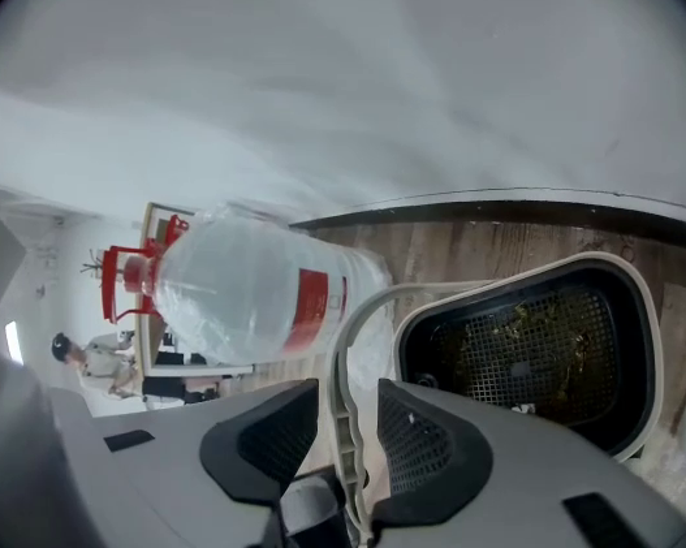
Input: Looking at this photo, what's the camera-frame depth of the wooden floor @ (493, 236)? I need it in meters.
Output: Looks like 0.310 m.
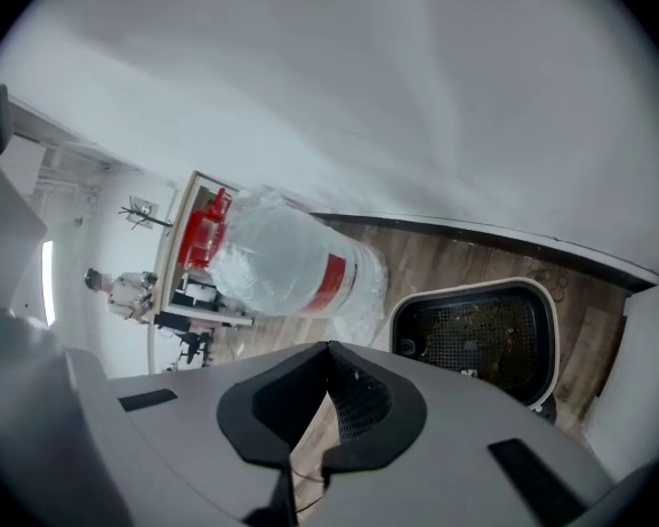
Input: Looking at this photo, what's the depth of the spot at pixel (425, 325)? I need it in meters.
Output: Looks like 0.289 m.
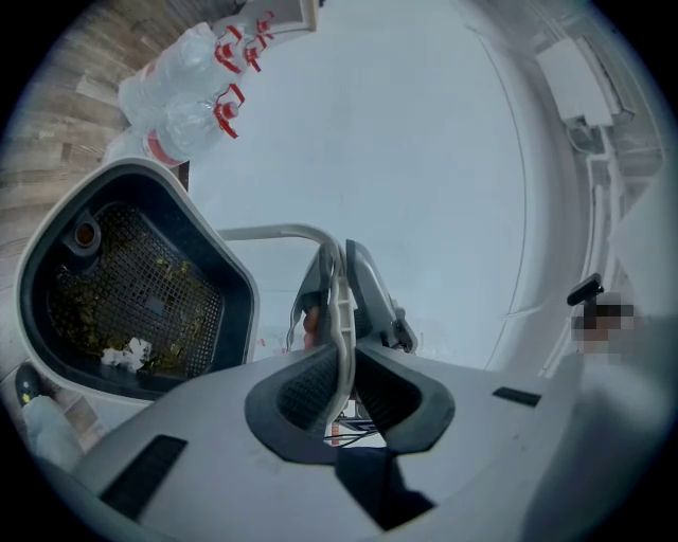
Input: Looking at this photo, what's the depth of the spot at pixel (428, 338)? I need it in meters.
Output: Looks like 0.763 m.
